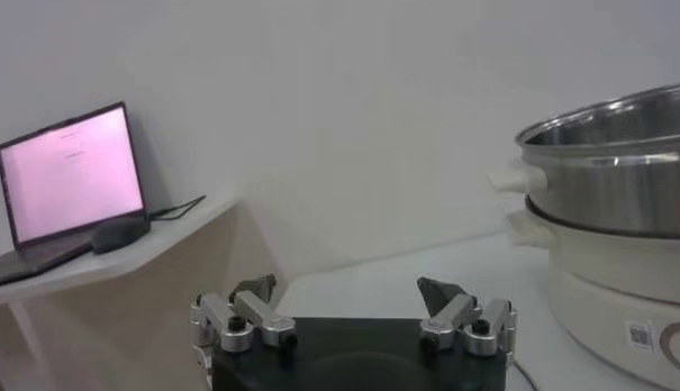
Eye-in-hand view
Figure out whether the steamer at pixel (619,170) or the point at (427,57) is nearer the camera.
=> steamer at pixel (619,170)
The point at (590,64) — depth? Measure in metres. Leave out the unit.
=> 0.625
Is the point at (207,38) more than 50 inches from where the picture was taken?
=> no
